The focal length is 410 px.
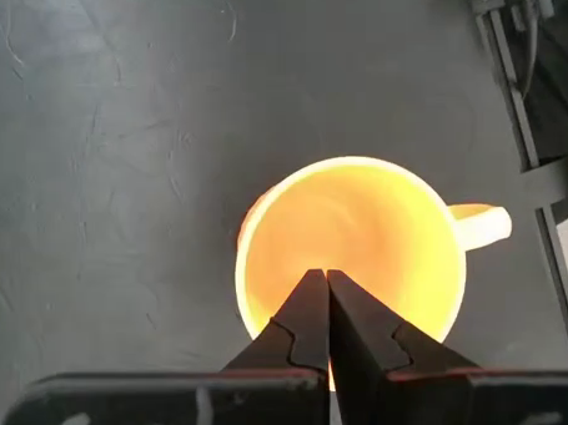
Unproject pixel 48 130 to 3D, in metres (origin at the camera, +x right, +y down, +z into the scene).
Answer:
(-0.129, -0.045, 0.223)

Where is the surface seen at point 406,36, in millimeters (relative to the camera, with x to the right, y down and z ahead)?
(77, -110, 254)

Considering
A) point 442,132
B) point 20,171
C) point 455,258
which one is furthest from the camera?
point 442,132

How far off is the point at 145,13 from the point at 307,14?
9.4 cm

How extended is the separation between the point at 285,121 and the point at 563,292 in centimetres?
22.7

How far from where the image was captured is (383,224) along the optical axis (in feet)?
0.703

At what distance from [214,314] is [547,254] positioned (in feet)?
0.752

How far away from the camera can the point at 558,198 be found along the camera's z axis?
0.273 metres

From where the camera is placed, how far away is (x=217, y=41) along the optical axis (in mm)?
236

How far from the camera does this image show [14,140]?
0.723ft

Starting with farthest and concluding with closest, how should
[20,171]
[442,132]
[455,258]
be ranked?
[442,132] > [20,171] > [455,258]

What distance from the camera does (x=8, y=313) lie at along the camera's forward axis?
8.70 inches

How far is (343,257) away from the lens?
0.791 feet

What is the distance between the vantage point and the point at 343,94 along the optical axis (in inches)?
9.76

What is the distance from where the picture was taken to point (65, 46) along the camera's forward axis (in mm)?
224

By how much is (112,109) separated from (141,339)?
132mm

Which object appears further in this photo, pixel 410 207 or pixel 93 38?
pixel 93 38

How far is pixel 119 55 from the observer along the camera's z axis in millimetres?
228

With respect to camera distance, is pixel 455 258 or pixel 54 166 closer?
pixel 455 258

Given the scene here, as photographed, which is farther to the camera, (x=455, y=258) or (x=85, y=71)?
(x=85, y=71)

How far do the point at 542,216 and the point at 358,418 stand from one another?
261 millimetres

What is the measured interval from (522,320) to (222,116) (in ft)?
0.788

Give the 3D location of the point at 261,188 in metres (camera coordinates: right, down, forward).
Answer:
(-0.013, -0.014, 0.242)
